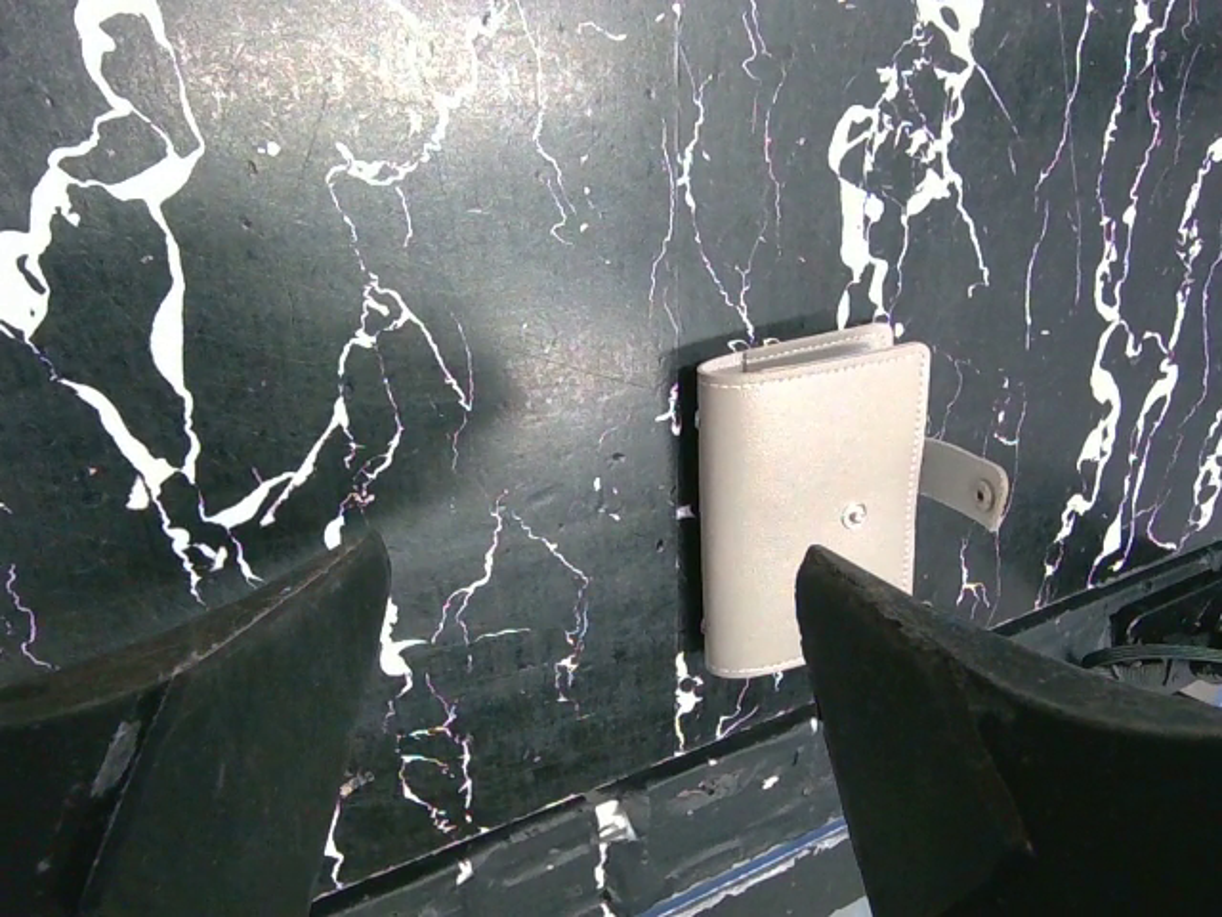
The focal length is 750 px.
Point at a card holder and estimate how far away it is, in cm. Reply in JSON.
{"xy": [816, 453], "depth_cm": 22.2}
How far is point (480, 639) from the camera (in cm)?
22.0
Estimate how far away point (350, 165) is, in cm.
16.7
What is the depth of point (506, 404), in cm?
20.1
